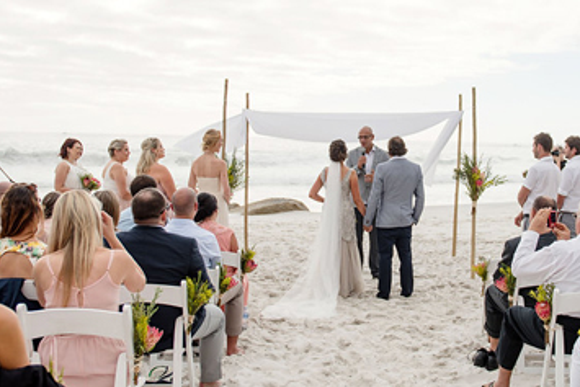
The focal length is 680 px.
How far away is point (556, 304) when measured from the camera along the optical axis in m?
3.80

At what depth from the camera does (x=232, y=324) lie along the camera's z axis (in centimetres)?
527

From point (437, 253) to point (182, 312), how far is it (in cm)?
658

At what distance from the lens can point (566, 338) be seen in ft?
14.2

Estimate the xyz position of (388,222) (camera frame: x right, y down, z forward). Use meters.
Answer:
(1.04, 0.31, 7.22)

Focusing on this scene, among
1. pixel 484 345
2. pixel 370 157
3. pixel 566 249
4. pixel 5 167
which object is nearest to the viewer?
pixel 566 249

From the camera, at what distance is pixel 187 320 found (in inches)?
161

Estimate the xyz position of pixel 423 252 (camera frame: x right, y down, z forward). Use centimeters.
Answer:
(201, 88, 1020)

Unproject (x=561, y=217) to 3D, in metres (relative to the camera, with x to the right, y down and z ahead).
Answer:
(2.96, 0.27, 7.43)

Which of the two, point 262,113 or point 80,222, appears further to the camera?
point 262,113

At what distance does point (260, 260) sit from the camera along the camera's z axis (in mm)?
9390

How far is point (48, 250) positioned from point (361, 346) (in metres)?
2.90

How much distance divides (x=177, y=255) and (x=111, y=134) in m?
45.1

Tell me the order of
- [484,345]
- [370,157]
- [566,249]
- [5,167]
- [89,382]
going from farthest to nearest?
[5,167], [370,157], [484,345], [566,249], [89,382]

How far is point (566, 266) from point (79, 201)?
2847 millimetres

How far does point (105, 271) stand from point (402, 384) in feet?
7.50

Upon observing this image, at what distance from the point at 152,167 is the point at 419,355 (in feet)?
11.2

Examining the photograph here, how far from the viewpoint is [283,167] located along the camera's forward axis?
31.4 meters

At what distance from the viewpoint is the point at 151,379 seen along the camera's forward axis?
4.46m

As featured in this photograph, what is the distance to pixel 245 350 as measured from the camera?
539 centimetres

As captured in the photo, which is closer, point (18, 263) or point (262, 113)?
point (18, 263)

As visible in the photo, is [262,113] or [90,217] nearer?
[90,217]

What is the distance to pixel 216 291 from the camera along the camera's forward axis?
183 inches
